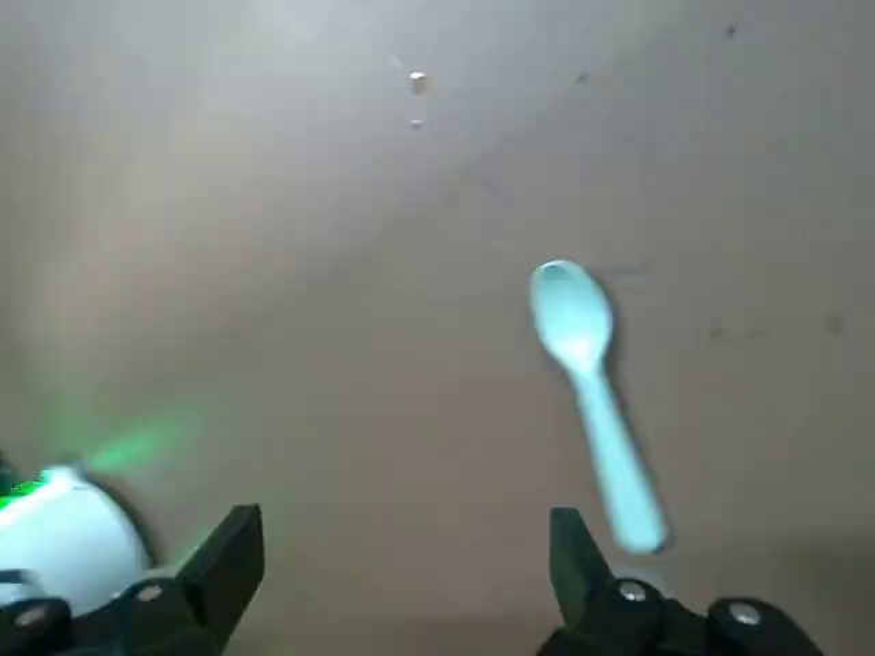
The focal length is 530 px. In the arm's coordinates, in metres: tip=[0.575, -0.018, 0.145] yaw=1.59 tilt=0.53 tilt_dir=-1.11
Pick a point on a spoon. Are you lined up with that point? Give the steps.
Spoon: at (594, 395)
Going straight down, the gripper lands at: (551, 356)
Gap right in the image ≈ 0.025 m
Gap up in the image ≈ -0.014 m
Image right, in the arm's axes = (cos(yaw), sin(yaw)) = (cos(1.59), sin(1.59)) = (-0.019, 1.000)
Image up, in the arm's axes = (-sin(yaw), cos(yaw)) = (-1.000, -0.019)
Move = gap right × image right + gap up × image up = 0.025 × (-0.019, 1.000) + (-0.014) × (-1.000, -0.019) = (0.014, 0.025) m
Target = tip + move = (0.575, -0.018) + (0.014, 0.025) = (0.589, 0.007) m
Distance to move = √(0.014² + 0.025²) = 0.029 m
Lined up (within 0.02 m)? 0.029 ≥ 0.02, so no
